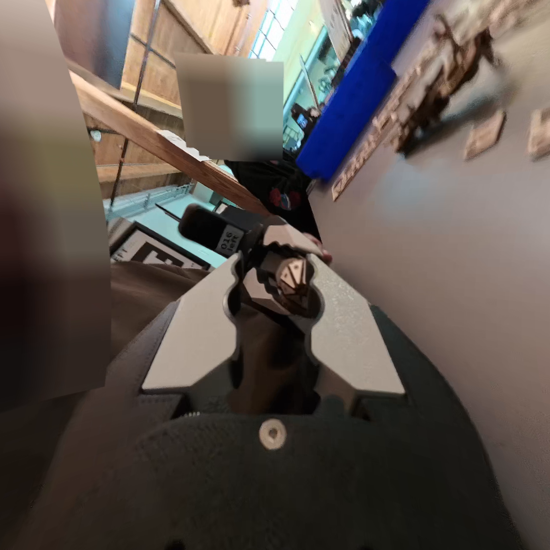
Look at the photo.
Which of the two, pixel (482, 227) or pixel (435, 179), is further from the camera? pixel (435, 179)
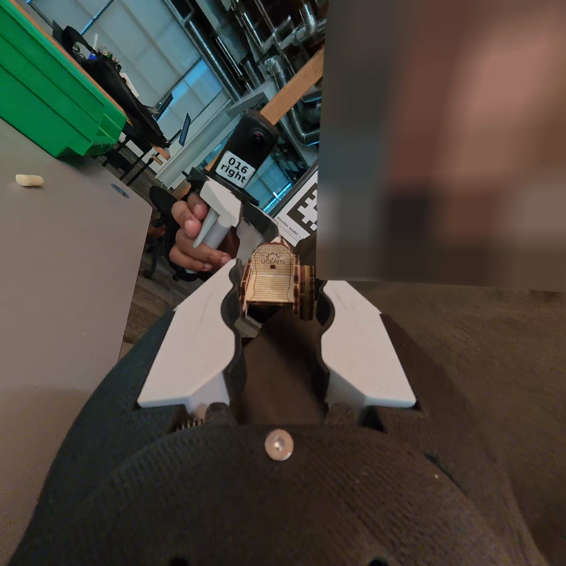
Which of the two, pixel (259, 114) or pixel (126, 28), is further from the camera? pixel (126, 28)
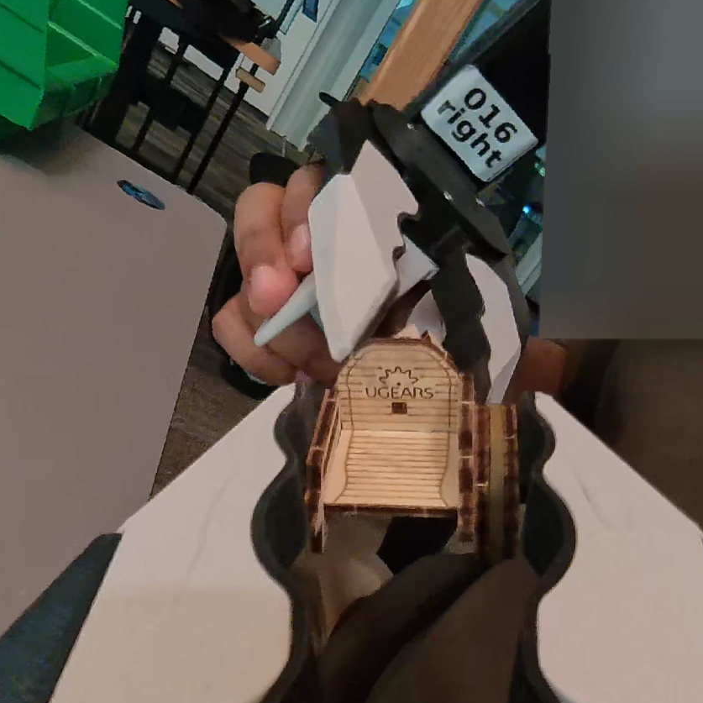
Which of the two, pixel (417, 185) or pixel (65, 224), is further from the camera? pixel (65, 224)
